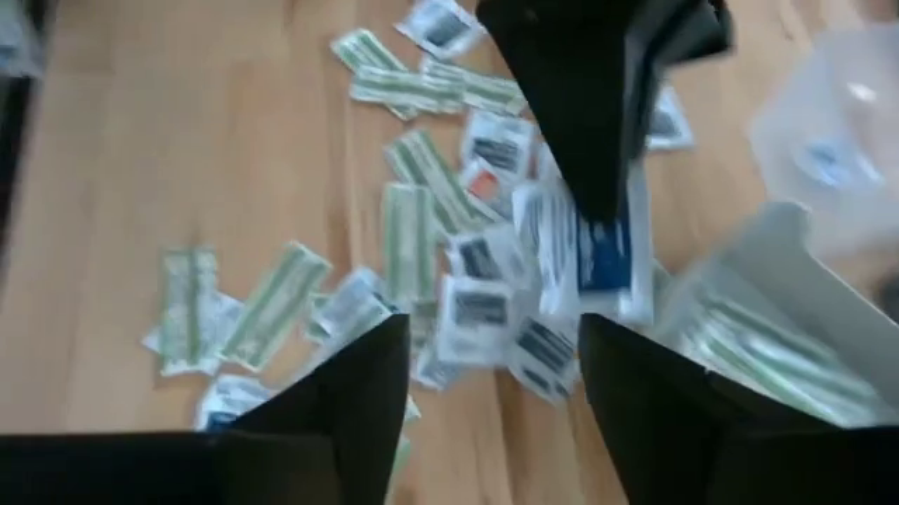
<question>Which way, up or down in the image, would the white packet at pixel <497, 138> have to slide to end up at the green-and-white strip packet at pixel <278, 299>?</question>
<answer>Down</answer>
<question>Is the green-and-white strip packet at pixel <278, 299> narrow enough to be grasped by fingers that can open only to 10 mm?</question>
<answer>No</answer>
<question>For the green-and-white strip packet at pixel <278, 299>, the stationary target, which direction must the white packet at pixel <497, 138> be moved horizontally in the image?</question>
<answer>Left</answer>
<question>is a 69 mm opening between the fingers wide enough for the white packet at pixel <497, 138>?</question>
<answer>Yes</answer>
